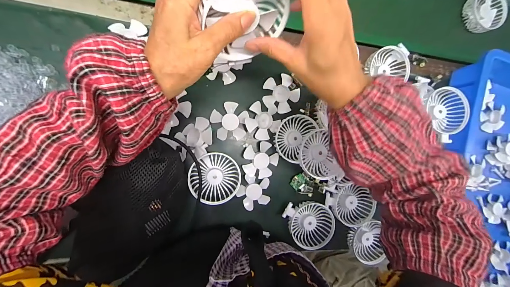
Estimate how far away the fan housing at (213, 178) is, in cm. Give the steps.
Endpoints: (187, 178), (241, 178)
True size ≈ 9.9 cm
Apparent size = 241 − 187 = 54 px
Focal length ≈ 220 px
Depth = focal length × true size ÷ apparent size = 220 × 9.9 ÷ 54 = 40.3 cm
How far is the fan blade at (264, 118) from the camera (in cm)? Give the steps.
Endpoints: (249, 108), (275, 131)
True size ≈ 6.8 cm
Apparent size = √((275 − 249)² + (131 − 108)²) = 35 px
Depth = focal length × true size ÷ apparent size = 220 × 6.8 ÷ 35 = 42.7 cm
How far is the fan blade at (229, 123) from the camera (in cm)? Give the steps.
Endpoints: (209, 117), (249, 117)
True size ≈ 7.4 cm
Apparent size = 249 − 209 = 40 px
Depth = focal length × true size ÷ apparent size = 220 × 7.4 ÷ 40 = 40.7 cm
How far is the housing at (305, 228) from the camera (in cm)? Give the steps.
Endpoints: (281, 216), (333, 216)
True size ≈ 10.5 cm
Apparent size = 333 − 281 = 52 px
Depth = focal length × true size ÷ apparent size = 220 × 10.5 ÷ 52 = 44.4 cm
